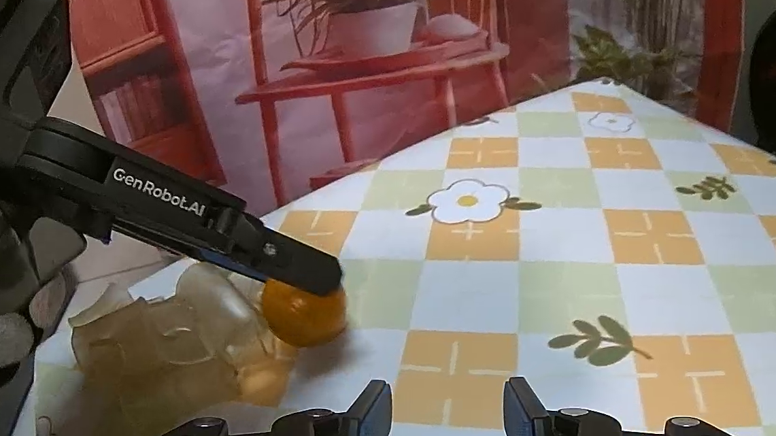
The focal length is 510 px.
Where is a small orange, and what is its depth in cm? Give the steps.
Position in the image: (301, 318)
Edges: (262, 311), (345, 319)
Size in the image = √((345 − 262)² + (319 − 311)²) = 83 px
Actual size ≈ 4.0 cm
Distance = focal length × actual size / size in the image = 510 × 4.0 / 83 = 24.6 cm
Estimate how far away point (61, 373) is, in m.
0.251
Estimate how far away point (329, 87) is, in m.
0.791
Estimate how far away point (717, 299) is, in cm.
24.5
